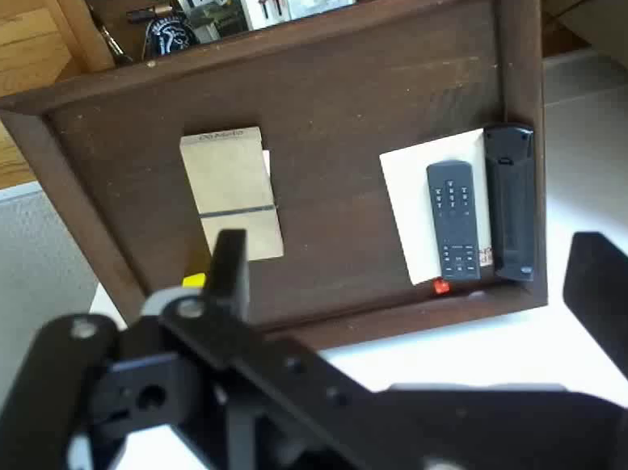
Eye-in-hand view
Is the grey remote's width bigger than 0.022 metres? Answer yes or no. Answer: Yes.
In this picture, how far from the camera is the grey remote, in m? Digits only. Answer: 0.601
